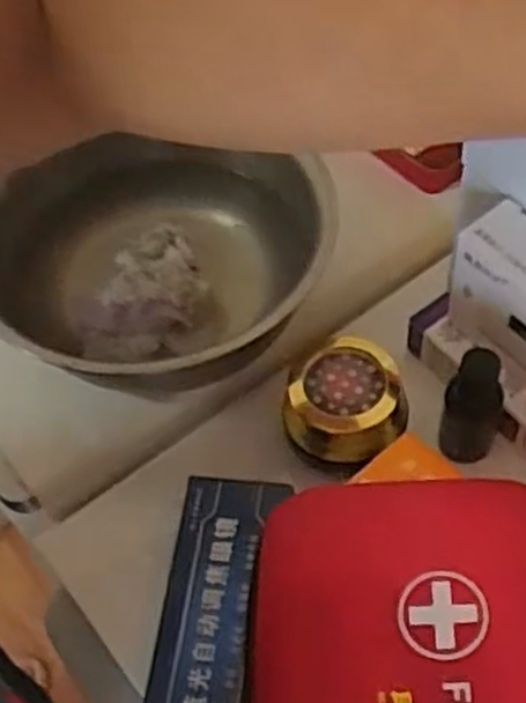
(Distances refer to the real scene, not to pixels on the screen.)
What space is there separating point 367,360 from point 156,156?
0.21m

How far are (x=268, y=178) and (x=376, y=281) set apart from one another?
0.312ft

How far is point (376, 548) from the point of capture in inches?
13.74

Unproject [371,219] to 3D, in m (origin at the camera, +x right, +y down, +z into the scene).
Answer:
(0.074, -0.090, 0.618)

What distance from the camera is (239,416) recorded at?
0.52 meters

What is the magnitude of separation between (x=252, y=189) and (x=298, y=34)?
0.35m

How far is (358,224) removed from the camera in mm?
620

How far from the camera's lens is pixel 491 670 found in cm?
31.9

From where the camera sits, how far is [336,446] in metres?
0.46

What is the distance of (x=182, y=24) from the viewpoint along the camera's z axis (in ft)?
0.85

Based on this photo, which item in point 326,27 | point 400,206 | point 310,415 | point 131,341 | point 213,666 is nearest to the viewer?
point 326,27

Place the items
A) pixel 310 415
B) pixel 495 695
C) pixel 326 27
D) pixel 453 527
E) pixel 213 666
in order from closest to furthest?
pixel 326 27 < pixel 495 695 < pixel 453 527 < pixel 213 666 < pixel 310 415

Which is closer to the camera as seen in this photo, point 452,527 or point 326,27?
point 326,27

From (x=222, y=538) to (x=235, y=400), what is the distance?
0.11 meters

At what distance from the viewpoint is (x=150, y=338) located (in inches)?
20.59

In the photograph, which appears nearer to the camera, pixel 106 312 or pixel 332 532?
pixel 332 532

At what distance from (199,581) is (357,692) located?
135mm

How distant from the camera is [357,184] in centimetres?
63.2

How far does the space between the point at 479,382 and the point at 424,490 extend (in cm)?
10.5

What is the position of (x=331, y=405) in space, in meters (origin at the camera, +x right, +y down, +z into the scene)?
(0.035, 0.028, 0.462)

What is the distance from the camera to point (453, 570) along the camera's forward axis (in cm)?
34.0

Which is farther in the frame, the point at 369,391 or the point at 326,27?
the point at 369,391

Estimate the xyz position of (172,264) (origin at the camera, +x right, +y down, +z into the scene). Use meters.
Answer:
(-0.053, -0.051, 0.537)
